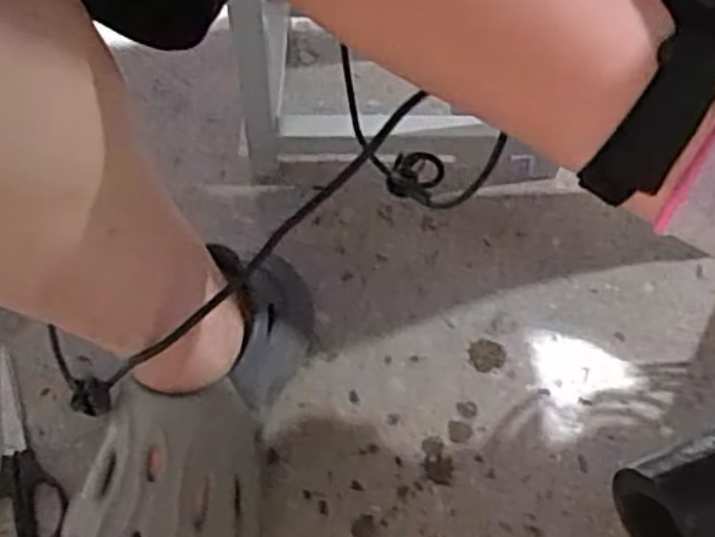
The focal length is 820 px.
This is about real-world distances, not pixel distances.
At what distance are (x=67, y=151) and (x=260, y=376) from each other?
0.26 meters

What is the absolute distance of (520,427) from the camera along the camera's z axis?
24.27 inches

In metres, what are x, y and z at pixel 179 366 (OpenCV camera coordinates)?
(-0.107, 0.058, 0.488)

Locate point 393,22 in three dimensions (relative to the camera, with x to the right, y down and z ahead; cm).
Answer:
(1.3, -8.9, 29.6)

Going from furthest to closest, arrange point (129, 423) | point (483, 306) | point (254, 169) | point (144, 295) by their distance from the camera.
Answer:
point (254, 169) → point (483, 306) → point (129, 423) → point (144, 295)

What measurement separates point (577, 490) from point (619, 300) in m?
0.17

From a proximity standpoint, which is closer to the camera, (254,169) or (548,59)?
(548,59)

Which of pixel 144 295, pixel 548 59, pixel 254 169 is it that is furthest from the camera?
pixel 254 169

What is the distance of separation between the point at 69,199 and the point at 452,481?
0.36 meters

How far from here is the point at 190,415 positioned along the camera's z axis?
1.675 ft

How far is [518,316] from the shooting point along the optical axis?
0.67 metres

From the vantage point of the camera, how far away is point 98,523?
1.670 ft

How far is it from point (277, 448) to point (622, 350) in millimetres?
282

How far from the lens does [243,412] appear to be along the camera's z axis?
0.54m

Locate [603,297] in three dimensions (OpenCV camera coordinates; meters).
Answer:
(0.202, 0.024, 0.675)

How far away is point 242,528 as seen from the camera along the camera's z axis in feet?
1.72

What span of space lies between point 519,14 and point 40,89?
0.592ft

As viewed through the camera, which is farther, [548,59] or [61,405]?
[61,405]

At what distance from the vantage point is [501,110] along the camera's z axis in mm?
307

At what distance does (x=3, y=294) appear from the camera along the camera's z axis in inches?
15.28

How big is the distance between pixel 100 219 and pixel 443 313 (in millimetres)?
360

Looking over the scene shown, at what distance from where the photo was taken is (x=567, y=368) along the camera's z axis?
2.111 ft
